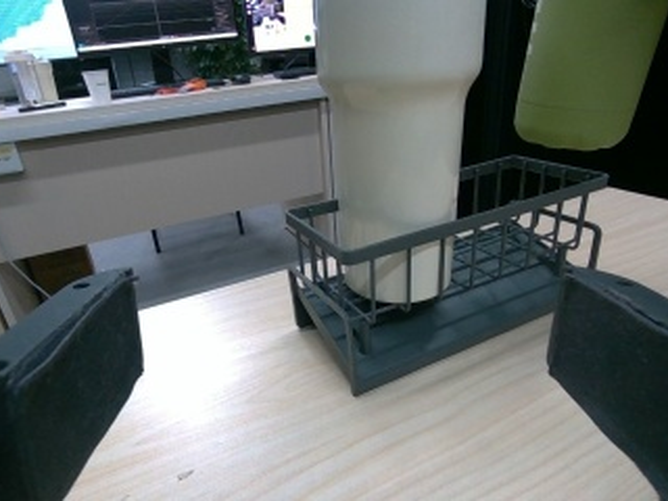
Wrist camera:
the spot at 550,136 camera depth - 12.0 inches
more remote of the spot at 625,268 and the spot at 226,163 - the spot at 226,163
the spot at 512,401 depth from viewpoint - 11.1 inches
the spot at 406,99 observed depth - 9.6 inches
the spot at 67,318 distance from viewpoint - 2.7 inches
